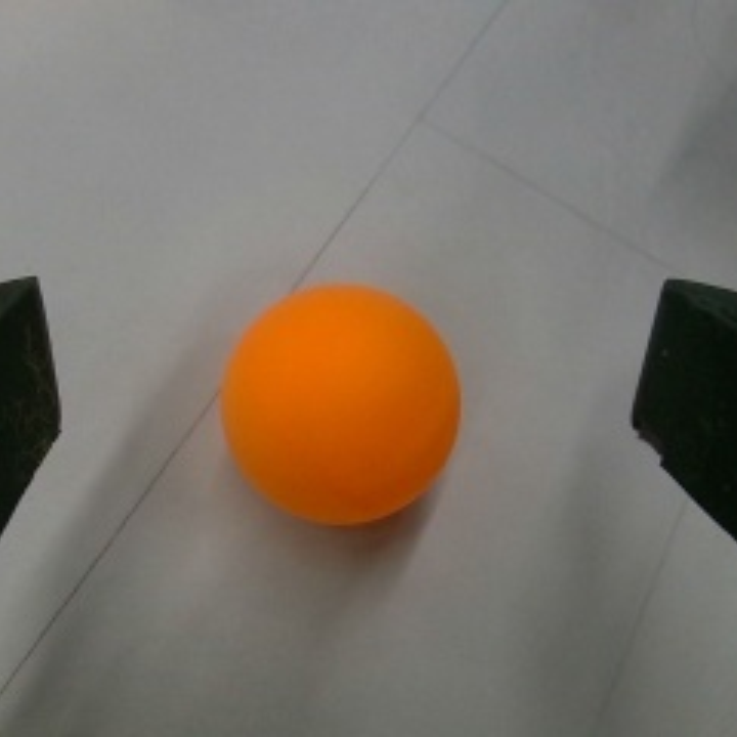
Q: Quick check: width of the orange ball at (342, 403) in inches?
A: Approximately 1.5 inches.
